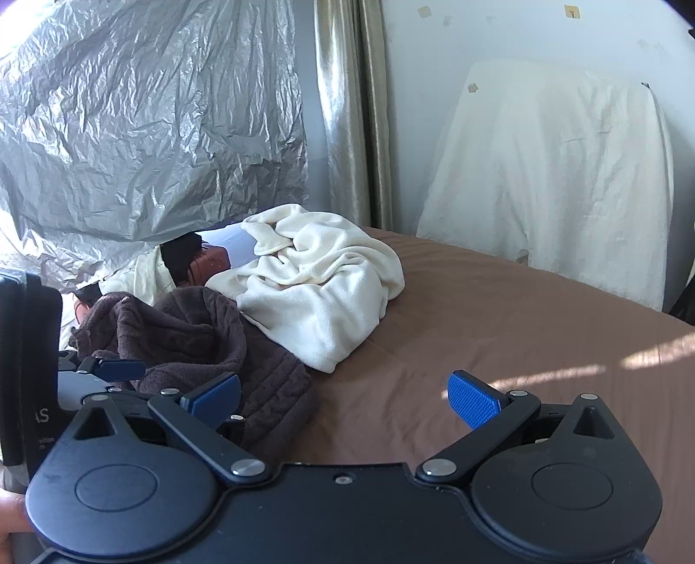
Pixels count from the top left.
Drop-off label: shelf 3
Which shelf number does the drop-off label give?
The drop-off label gives shelf 3.

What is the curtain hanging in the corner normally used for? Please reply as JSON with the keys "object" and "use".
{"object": "curtain", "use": "covering a window to block light and give privacy"}

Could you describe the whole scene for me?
A black gripper with blue finger pads is in front of a surface covered in smooth brown fabric, with a bunched-up cream cloth and a dark purplish-grey one lying on it. Behind them, crinkled silver sheeting hangs on the left beside a curtain, and a white cloth is draped against the pale wall on the right. Streaks of sunlight fall across the brown fabric.

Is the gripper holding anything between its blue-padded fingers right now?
No, nothing

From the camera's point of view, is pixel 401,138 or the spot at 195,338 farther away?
pixel 401,138

